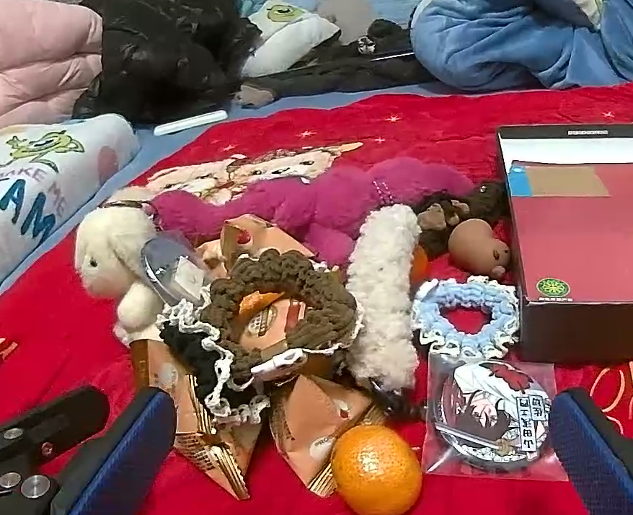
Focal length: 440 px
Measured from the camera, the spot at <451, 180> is 34.1 cm away.
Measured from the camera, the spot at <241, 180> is 53.2 cm away.
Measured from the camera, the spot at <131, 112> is 92.5 cm away.
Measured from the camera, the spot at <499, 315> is 21.2 cm away.
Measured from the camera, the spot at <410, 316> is 21.1 cm away.
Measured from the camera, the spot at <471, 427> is 17.0 cm away.
